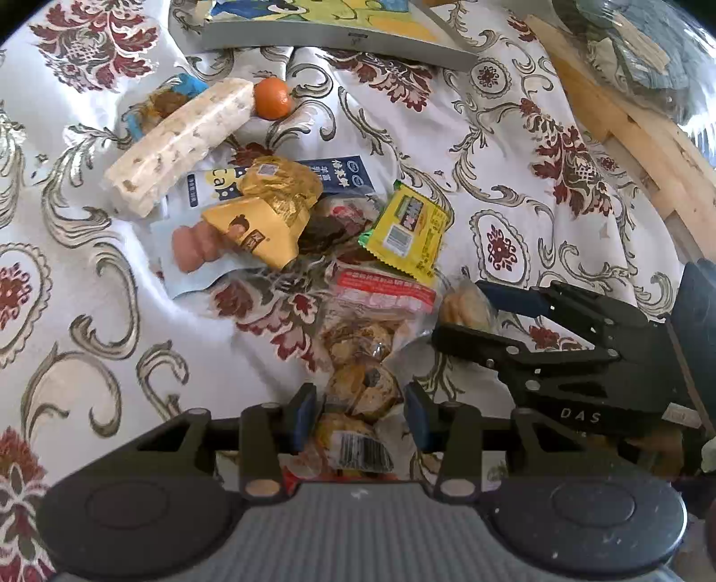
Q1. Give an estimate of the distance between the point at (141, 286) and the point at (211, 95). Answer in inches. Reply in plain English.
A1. Straight-line distance, the point at (141, 286) to the point at (211, 95): 5.8 in.

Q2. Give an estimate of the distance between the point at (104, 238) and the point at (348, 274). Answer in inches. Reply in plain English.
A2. Straight-line distance, the point at (104, 238) to the point at (348, 274): 6.2 in.

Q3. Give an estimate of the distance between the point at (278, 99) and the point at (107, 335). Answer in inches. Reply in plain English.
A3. Straight-line distance, the point at (278, 99) to the point at (107, 335): 8.3 in.

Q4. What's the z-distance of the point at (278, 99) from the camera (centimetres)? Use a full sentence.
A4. The camera sees the point at (278, 99) at a depth of 22.1 cm.

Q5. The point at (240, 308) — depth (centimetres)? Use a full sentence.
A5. The camera is separated from the point at (240, 308) by 18.3 cm.

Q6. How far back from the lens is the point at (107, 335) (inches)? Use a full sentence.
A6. From where the picture was taken, the point at (107, 335) is about 5.5 in away.

